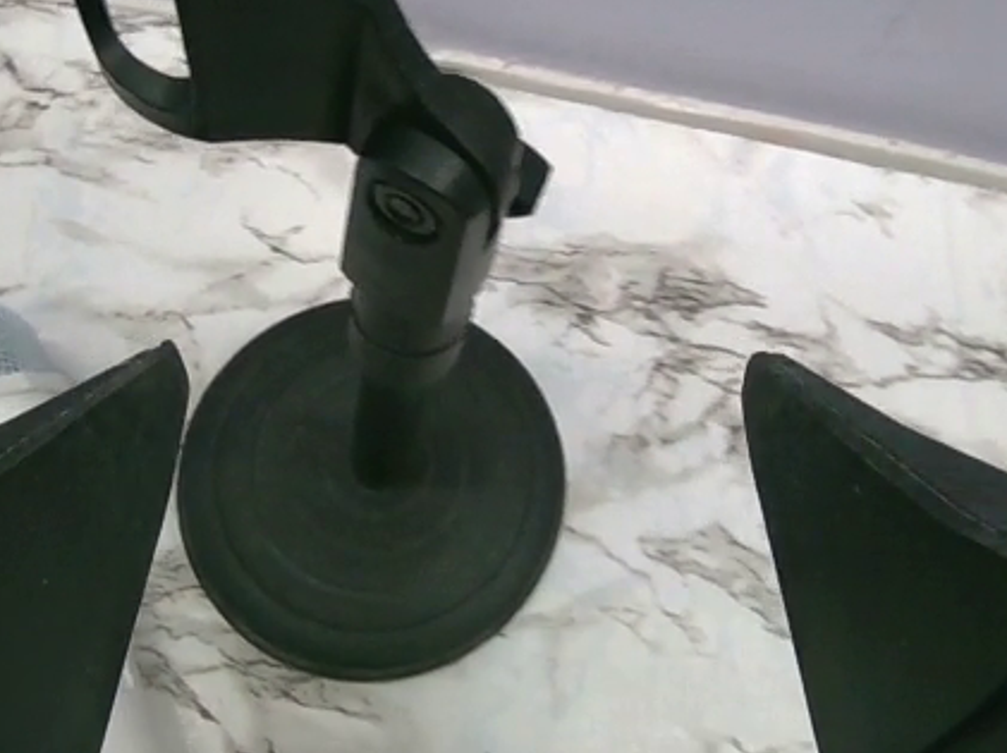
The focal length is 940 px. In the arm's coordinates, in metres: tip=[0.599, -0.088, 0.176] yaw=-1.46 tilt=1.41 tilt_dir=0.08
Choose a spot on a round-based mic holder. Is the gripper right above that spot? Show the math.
Round-based mic holder: at (371, 472)
Going straight down, the gripper lands at: (393, 560)
Error right in the picture ≈ -0.009 m
Error up in the picture ≈ 0.021 m
Picture right, in the arm's axes = (cos(yaw), sin(yaw)) = (cos(-1.46), sin(-1.46)) = (0.111, -0.994)
Picture up, in the arm's axes = (-sin(yaw), cos(yaw)) = (0.994, 0.111)
Move = error right × picture right + error up × picture up = -0.009 × (0.111, -0.994) + 0.021 × (0.994, 0.111) = (0.020, 0.011) m
New position = tip + move = (0.599, -0.088) + (0.020, 0.011) = (0.619, -0.077) m
Length of the move = √(0.020² + 0.011²) = 0.023 m
Lined up (within 0.02 m)? 0.023 ≥ 0.02, so no
